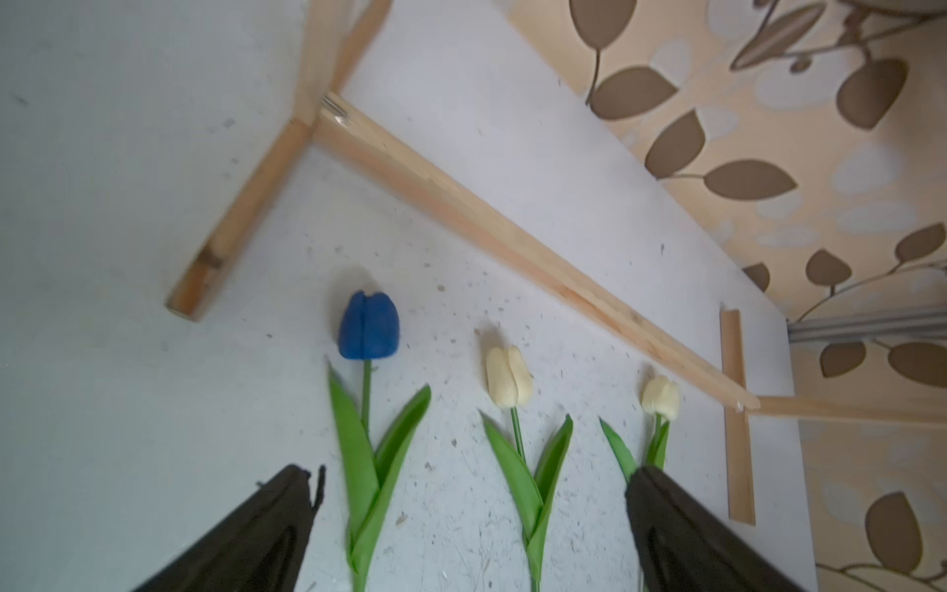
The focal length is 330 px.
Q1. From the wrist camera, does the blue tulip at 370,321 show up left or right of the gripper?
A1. Left!

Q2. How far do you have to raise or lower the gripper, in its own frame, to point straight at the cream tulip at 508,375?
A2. It's 7.2 centimeters down.

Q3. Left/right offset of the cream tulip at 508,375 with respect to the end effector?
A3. Just about 2.7 centimeters right.

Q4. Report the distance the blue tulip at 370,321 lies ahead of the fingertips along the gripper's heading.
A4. Still 10.6 centimeters.

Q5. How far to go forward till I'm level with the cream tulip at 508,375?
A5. That'd be 13.1 centimeters.

